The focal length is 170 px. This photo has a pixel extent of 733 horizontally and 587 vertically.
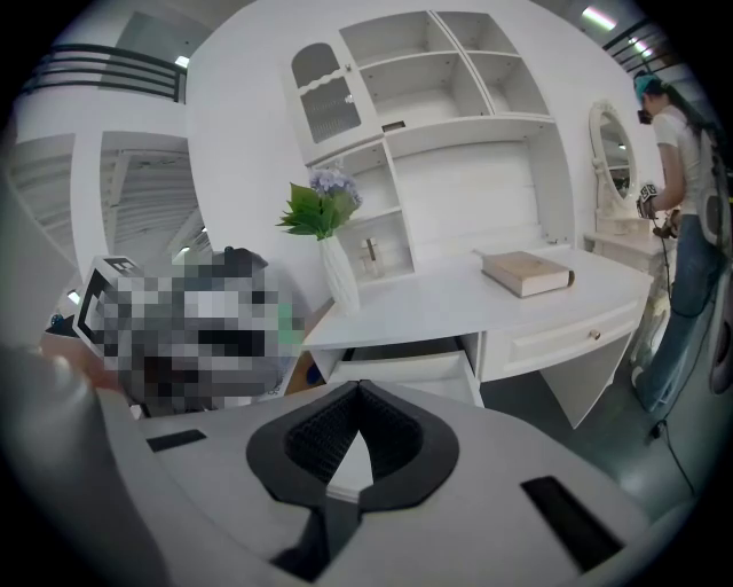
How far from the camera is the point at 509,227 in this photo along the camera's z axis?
2.173ft

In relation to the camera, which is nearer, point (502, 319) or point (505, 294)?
point (502, 319)

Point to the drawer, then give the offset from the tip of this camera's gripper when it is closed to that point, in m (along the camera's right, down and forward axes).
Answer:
(403, 373), offset (0.109, 0.155, 0.323)

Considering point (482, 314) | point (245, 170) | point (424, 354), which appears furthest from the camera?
point (245, 170)

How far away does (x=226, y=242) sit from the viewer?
3.344 feet

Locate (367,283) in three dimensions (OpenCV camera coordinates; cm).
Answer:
(0.8, -4.1, 67.5)

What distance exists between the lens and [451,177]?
2.121ft

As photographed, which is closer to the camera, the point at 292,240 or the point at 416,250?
the point at 416,250

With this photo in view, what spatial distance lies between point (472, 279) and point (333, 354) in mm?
464

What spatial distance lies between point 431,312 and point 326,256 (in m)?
0.28

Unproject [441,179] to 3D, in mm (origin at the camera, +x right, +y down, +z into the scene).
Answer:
(344, -517, 661)

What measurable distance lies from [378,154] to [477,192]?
47.2 cm

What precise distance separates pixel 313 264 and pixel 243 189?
66.5 cm

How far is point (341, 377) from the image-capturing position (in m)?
0.46

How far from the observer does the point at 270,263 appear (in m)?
1.00

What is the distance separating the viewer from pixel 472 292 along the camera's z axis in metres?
0.39

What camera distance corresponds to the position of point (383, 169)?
69.1 cm

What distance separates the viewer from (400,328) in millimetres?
347
